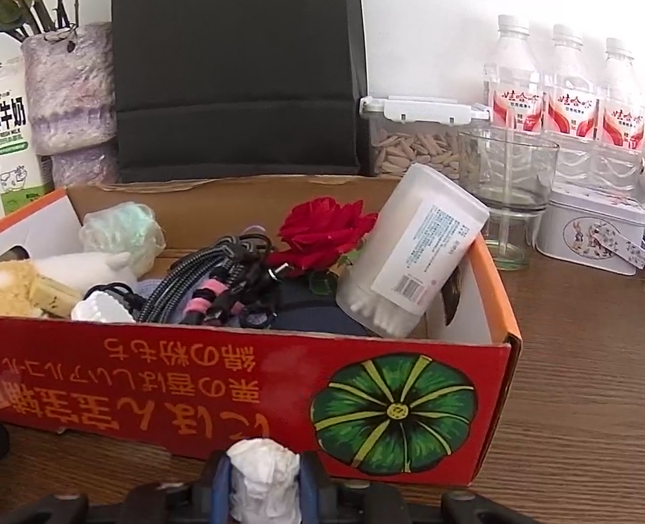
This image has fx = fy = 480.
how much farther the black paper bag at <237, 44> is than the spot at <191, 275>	12.6 cm.
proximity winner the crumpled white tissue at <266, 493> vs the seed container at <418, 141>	The crumpled white tissue.
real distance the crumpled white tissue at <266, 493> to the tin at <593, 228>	39.1 cm.
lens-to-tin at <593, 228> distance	39.0 cm.
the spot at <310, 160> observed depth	44.9 cm.
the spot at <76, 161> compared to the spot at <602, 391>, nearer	The spot at <602, 391>.
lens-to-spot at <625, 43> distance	40.4 cm.
